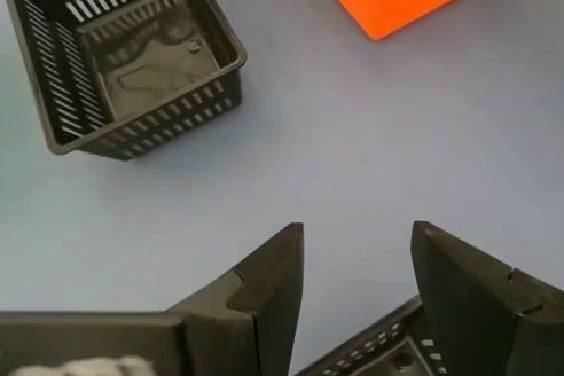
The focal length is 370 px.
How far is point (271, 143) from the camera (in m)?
0.224
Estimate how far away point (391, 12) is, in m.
0.219
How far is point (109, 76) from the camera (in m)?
0.253
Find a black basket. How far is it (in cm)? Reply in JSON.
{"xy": [134, 54], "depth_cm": 25.8}
